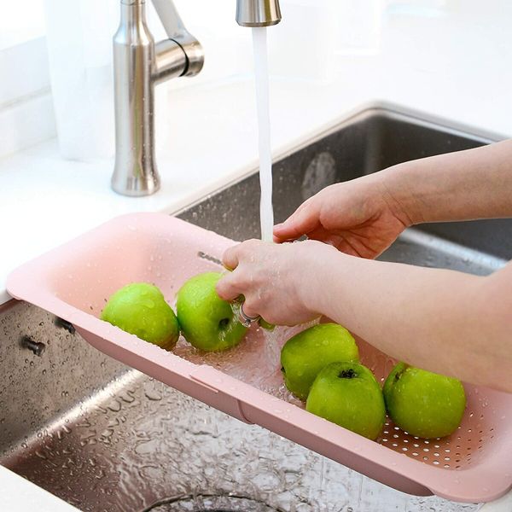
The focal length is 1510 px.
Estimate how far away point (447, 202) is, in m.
1.439
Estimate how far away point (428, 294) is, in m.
1.176
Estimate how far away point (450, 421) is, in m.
1.335
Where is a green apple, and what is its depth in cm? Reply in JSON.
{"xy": [423, 401], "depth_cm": 133.3}
